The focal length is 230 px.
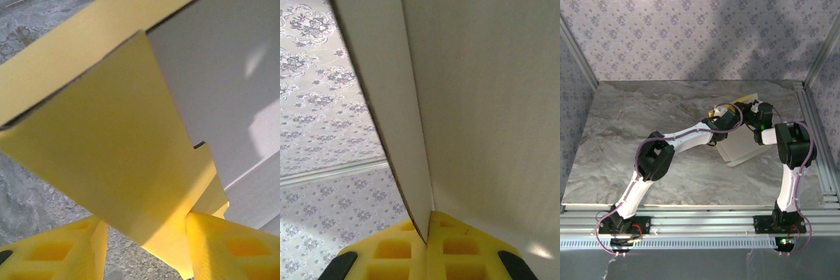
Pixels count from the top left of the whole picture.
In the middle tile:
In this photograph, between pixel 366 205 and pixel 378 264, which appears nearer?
pixel 378 264

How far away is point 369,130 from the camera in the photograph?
25.28 inches

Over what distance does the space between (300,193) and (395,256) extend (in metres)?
0.92

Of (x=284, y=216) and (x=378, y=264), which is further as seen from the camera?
(x=284, y=216)

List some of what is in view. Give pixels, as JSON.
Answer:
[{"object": "white panel", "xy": [500, 116]}]

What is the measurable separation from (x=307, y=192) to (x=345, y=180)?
147 millimetres

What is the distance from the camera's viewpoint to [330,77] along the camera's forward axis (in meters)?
0.42

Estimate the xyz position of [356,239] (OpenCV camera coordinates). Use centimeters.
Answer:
(-22.2, 34.6, 79.2)

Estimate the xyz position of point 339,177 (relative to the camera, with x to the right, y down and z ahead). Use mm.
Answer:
(-308, 144, 873)

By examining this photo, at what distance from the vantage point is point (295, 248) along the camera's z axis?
31.22 inches

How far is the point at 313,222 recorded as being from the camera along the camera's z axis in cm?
82.1

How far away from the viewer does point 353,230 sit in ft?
2.64

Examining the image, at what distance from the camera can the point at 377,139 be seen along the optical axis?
709 millimetres

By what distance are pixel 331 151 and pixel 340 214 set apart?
0.834ft

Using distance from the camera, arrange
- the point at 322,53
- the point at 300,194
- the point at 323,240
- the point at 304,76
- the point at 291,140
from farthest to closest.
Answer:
the point at 300,194 > the point at 323,240 > the point at 291,140 > the point at 304,76 > the point at 322,53

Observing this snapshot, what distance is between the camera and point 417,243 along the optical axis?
70 millimetres

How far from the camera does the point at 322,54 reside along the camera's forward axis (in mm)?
362
